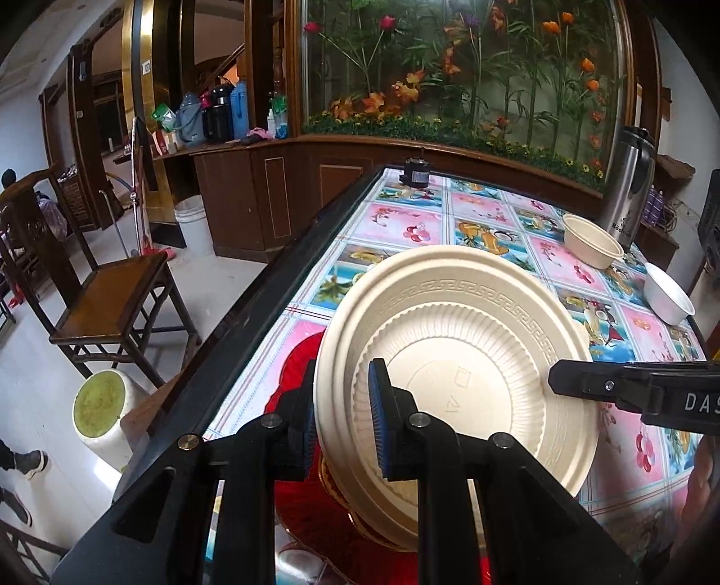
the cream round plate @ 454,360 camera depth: 146 mm
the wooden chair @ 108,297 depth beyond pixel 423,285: 538 mm
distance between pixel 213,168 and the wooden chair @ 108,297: 967 mm
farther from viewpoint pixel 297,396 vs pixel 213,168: Pixel 213,168
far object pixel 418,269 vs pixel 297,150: Pixel 297,150
